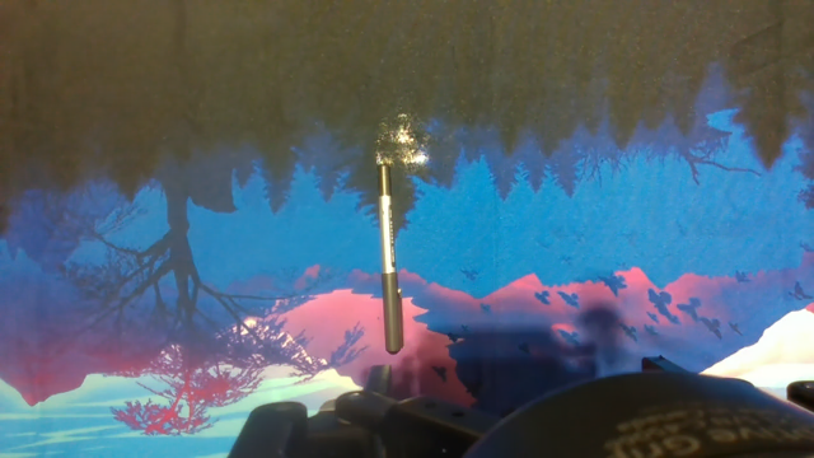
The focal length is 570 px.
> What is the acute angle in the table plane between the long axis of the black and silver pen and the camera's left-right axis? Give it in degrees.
85
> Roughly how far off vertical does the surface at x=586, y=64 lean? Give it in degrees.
90
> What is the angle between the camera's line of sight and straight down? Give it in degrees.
1
